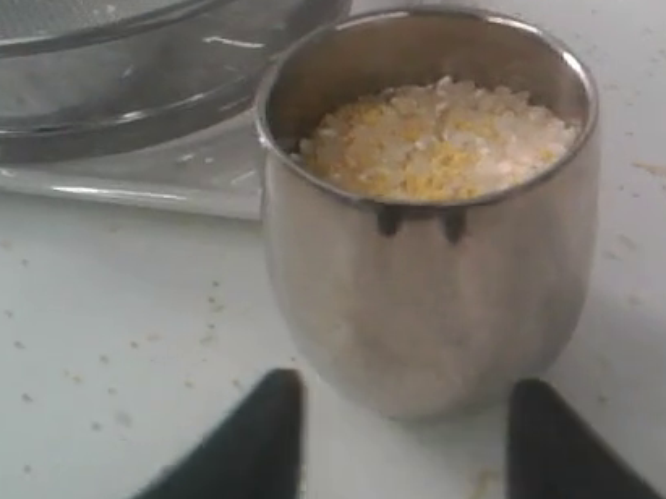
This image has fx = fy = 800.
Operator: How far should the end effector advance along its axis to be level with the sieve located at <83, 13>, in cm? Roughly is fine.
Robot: Approximately 25 centimeters.
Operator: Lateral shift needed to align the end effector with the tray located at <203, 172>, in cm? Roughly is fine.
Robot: Probably 6 centimeters to the left.
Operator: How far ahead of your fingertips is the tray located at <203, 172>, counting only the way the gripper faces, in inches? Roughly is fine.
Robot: About 6 inches, forward only.
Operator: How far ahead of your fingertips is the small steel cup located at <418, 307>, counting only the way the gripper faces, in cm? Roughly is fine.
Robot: That'd be 4 centimeters.
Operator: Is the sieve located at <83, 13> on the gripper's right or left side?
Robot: Left, as far as I can tell.
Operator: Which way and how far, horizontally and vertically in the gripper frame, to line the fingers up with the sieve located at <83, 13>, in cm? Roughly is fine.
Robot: Go 13 centimeters to the left and 4 centimeters up.
